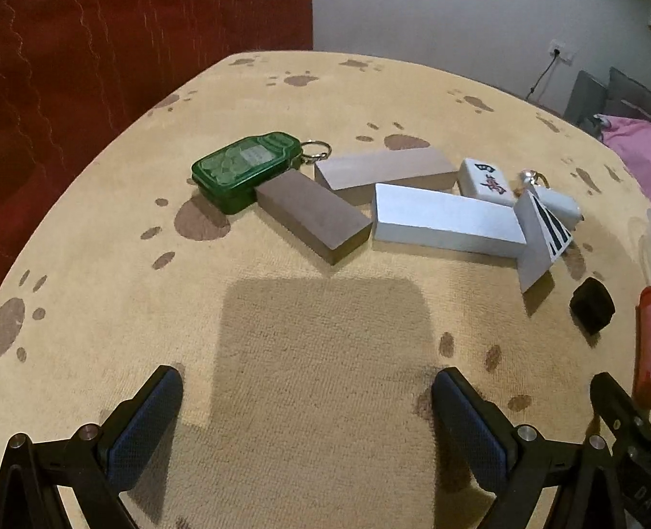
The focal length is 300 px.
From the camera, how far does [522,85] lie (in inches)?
46.07

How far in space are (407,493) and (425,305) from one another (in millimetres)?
82

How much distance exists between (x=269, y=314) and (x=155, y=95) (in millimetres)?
333

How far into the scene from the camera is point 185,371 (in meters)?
0.11

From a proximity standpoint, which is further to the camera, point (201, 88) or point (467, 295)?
point (201, 88)

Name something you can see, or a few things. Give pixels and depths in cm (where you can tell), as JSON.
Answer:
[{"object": "cloth-covered table", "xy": [306, 438], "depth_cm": 9.5}, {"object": "red quilted fabric", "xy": [65, 76]}, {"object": "grey block", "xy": [386, 168], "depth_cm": 16.9}, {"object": "green tin", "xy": [241, 170], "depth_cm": 15.5}, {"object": "silver block", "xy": [446, 221], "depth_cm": 14.4}, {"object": "brown block", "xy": [314, 218], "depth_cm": 14.2}]

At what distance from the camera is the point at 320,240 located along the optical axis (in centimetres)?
13.5

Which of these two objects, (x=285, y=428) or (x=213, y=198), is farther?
(x=213, y=198)

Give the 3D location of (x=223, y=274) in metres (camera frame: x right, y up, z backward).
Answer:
(-0.048, -0.004, -0.135)

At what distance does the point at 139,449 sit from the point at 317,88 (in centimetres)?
33.1

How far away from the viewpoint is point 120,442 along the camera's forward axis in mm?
55

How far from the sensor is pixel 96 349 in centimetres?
10.6

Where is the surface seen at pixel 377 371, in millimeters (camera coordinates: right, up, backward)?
(21, -42, -112)

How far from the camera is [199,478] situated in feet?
0.27

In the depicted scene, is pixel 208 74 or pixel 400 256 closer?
pixel 400 256

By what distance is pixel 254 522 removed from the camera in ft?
0.24

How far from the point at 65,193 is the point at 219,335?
20.8 cm

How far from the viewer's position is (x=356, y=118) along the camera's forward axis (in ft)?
0.78
